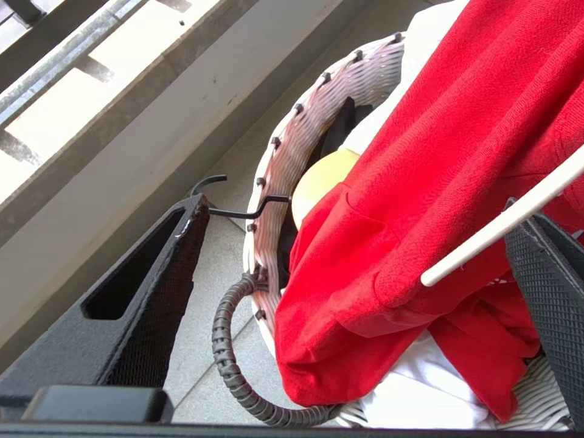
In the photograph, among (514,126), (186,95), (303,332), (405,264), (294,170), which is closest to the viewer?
(514,126)

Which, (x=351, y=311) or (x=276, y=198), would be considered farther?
(x=276, y=198)

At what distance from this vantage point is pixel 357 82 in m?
0.409

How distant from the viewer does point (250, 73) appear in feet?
2.092

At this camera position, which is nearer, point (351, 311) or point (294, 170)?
point (351, 311)

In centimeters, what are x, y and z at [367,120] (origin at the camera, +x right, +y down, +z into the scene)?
(7.3, -9.4, 37.2)

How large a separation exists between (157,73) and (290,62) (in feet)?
0.861

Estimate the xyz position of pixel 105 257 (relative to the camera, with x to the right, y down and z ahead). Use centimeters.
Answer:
(-29.2, 6.1, 64.8)

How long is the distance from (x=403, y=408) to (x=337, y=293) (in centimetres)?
11.7

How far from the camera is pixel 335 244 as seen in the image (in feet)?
0.856

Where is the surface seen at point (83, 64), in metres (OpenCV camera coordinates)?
(-0.253, -0.189, 0.504)

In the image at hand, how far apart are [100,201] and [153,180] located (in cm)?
8.6

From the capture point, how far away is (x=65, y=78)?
0.500m

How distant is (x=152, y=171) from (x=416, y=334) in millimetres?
471

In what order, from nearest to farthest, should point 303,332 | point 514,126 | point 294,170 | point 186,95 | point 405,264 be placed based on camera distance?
point 514,126 → point 405,264 → point 303,332 → point 294,170 → point 186,95

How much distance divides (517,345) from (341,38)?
65.9cm

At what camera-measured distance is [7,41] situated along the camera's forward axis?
1.498 feet

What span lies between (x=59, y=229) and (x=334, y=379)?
1.394 feet

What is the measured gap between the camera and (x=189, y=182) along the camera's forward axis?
70.0cm

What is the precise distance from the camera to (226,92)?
62.0 centimetres

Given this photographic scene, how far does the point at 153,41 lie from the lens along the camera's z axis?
0.509 m

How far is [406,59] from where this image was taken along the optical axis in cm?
38.0

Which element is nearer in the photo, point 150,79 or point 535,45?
point 535,45
